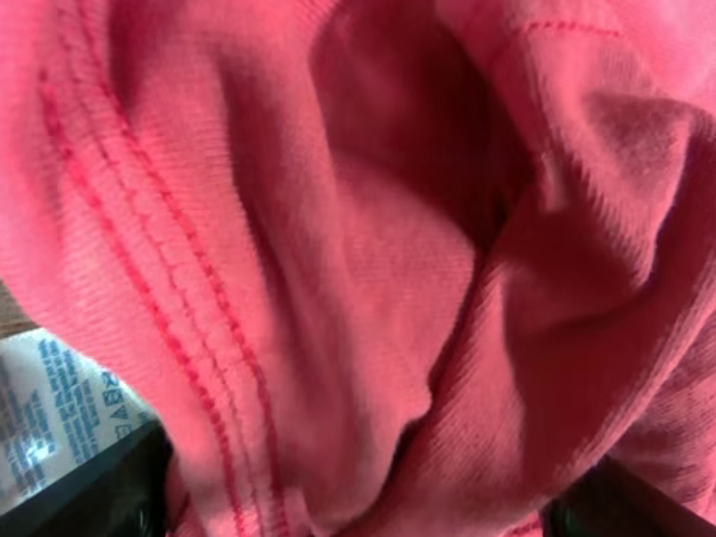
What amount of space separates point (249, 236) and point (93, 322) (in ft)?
0.079

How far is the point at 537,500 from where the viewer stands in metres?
0.079

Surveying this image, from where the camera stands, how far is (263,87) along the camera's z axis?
0.226 feet

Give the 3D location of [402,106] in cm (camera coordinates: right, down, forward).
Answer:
(0.7, -2.7, 8.2)

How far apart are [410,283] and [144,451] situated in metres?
0.053

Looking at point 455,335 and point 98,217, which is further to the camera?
point 455,335

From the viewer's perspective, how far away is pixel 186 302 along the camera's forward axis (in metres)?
0.071

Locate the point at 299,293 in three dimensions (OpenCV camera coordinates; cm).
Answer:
(-0.9, 0.4, 7.7)

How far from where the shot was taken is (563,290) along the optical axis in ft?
0.266

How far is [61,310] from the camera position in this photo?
63 millimetres

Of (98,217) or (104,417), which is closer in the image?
(98,217)

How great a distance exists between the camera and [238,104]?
70 millimetres

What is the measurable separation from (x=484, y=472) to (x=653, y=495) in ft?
0.079

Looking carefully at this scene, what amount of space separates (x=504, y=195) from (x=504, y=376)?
0.030 meters

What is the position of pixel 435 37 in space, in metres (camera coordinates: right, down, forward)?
(0.012, -0.036, 0.079)

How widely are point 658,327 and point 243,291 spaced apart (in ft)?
0.205

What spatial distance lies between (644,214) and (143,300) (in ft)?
0.241

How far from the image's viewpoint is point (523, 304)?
0.275 ft

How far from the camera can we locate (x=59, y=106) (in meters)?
0.060

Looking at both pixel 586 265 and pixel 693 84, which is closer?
pixel 586 265

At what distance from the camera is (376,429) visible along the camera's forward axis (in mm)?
77
